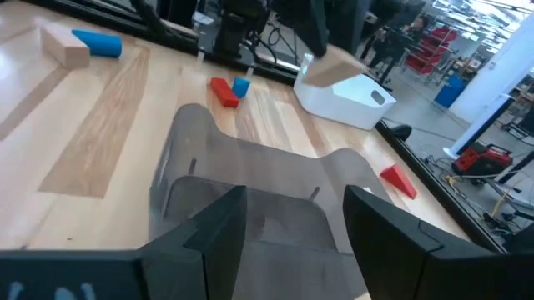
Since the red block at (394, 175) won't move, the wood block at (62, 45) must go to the right in the image to meet it.
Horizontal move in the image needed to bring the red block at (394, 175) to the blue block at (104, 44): left.
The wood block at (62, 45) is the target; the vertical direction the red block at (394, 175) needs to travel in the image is up.
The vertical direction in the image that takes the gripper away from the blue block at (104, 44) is down.
